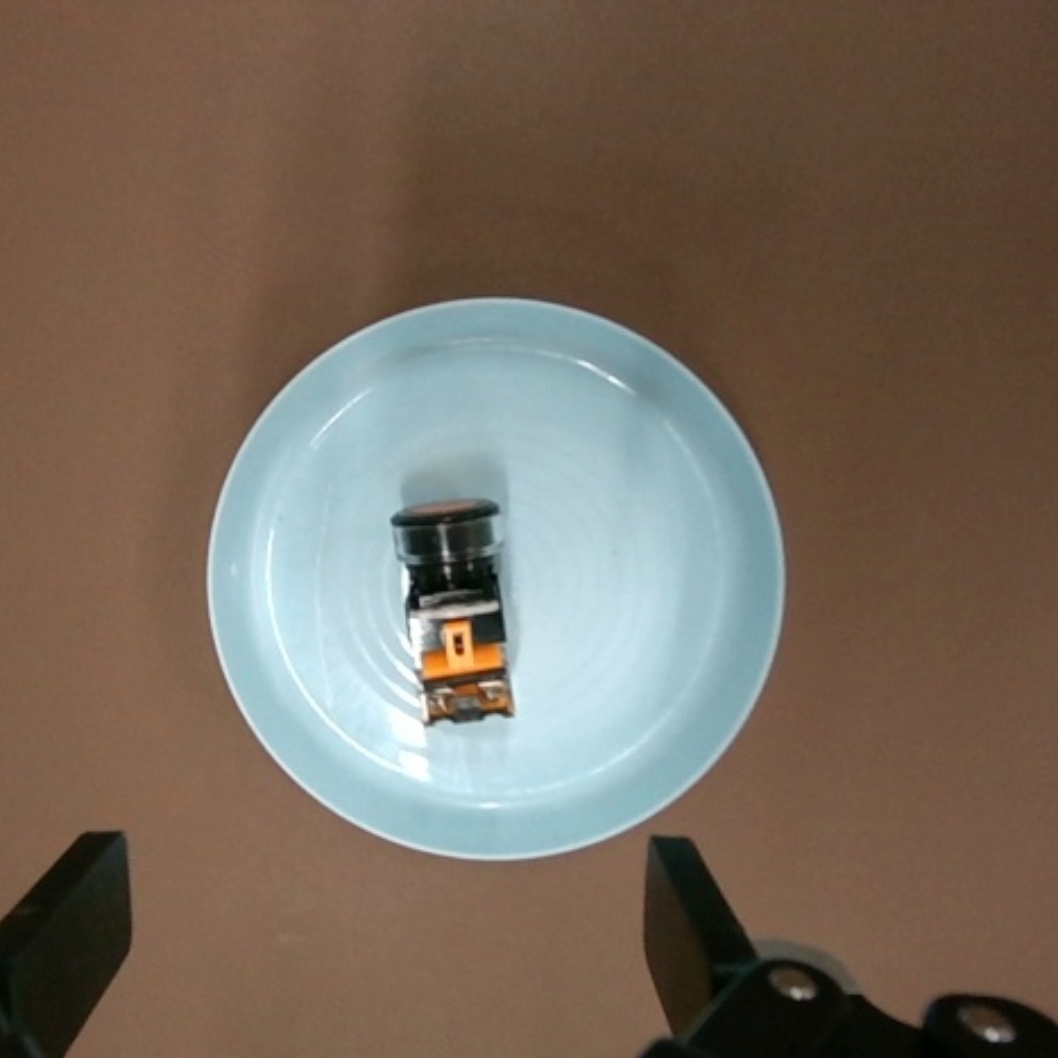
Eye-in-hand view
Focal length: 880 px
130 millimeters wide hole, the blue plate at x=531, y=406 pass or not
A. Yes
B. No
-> B.
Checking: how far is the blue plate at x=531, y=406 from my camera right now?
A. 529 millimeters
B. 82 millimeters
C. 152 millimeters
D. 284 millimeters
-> D.
